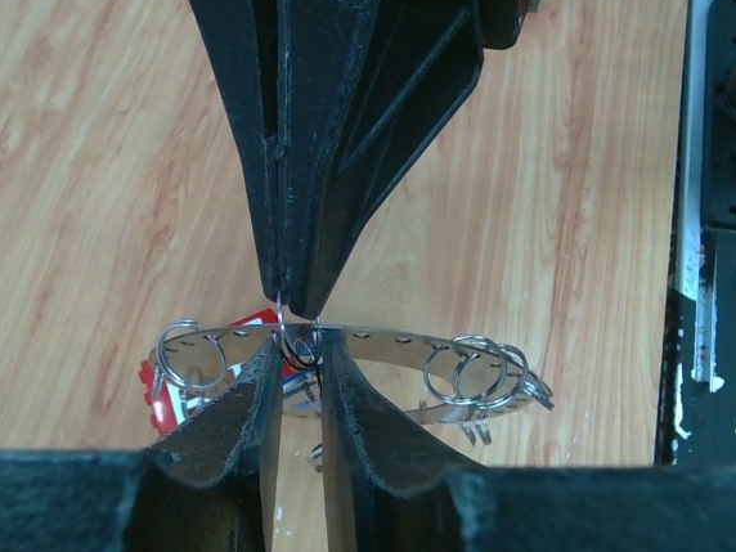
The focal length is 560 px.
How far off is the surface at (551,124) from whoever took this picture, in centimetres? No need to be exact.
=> That's 44 cm.
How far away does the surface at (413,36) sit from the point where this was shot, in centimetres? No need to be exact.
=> About 13 cm.
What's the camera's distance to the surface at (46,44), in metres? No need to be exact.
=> It's about 0.52 m away.
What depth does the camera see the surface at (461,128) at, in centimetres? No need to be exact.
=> I'd estimate 44 cm.
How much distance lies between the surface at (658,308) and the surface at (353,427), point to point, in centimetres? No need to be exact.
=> Best guess: 35 cm.
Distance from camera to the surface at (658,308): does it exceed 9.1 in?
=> yes
